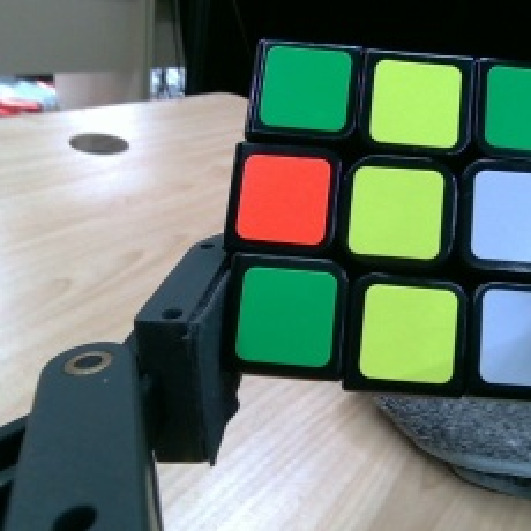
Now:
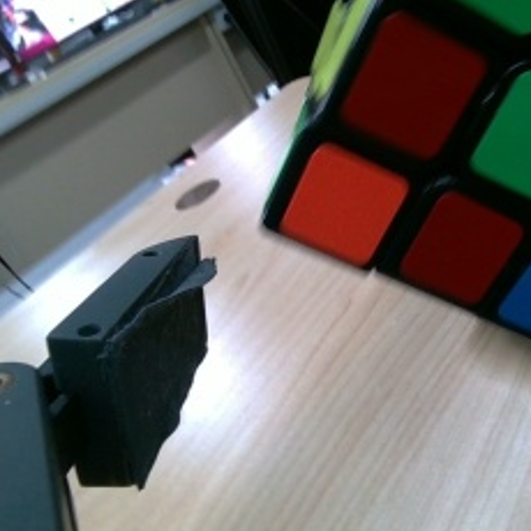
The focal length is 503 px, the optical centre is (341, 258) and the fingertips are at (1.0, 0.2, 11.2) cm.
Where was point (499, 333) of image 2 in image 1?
[365, 411]
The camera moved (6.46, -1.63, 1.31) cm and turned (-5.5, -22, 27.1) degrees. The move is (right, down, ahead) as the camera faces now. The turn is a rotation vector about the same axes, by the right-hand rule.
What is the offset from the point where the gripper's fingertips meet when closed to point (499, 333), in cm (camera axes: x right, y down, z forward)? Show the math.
Same point in image 1: (365, 411)
Lens distortion: small
Without the rotation = (365, 411) rotated by (5.5, 22, -27.1) degrees = (628, 298)
Shift in x = 628 - 499 = 129 px
Pixels from centre = 628 - 341 = 287 px
Depth = (focal length · move right - pixels from centre · move ahead) / shift = (503 · 6.46 - 287 · 1.31) / 129 = (3249.38 - 375.97) / 129 = 2873.41 / 129 = 22.3 cm
Right of the camera = (x - centre x) · depth / focal length = (499 - 341) · 22.3 / 503 = 7.0 cm
Down from the camera = (y - centre y) · depth / focal length = (333 - 258) · 22.3 / 503 = 3.3 cm
From the fingertips = (right, down, depth) - fingertips = (7.0, 3.3, 22.3) - (1.0, 0.2, 11.2) = (6.0, 3.1, 11.1) cm
Would the fingertips close on that exact spot? no
